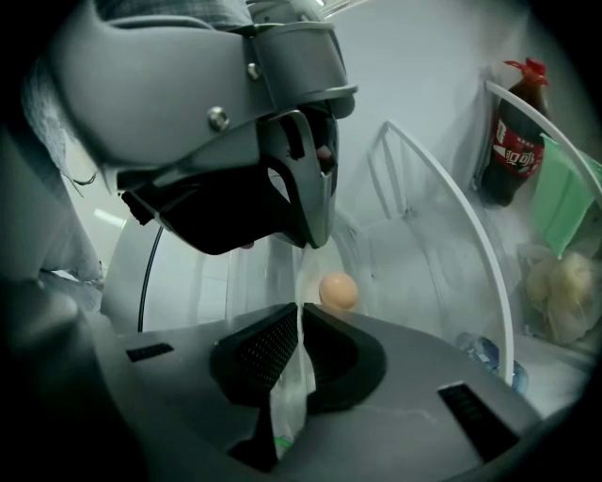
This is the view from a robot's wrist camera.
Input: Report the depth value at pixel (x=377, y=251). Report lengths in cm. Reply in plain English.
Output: Pixel (x=377, y=251) appears at a camera distance of 35.9 cm.
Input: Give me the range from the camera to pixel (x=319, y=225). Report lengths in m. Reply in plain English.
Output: Pixel (x=319, y=225) lies at roughly 0.113 m from the camera.
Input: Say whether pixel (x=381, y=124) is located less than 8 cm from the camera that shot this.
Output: no
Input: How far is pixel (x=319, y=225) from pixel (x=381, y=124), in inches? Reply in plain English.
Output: As the crow flies, pixel (x=319, y=225) to pixel (x=381, y=124) is 6.9 in.
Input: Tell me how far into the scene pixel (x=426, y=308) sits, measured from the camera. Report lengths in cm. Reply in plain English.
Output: The distance between the lens and pixel (x=426, y=308) is 24.3 cm.
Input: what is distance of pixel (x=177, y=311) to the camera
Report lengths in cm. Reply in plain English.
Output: From the lens, pixel (x=177, y=311) is about 14.6 cm away.
